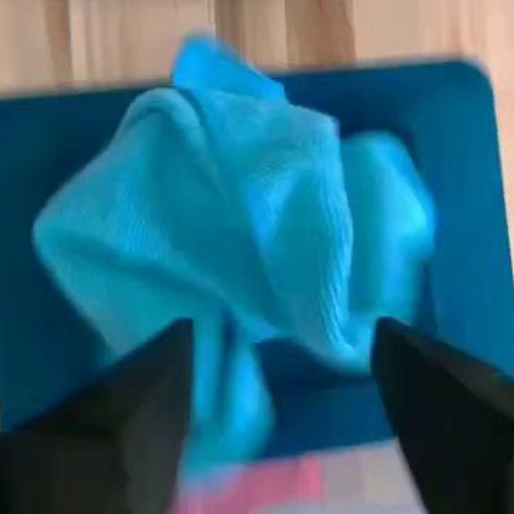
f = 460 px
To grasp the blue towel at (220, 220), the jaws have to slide left.
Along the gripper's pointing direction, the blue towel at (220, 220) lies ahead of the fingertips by 2.1 inches.
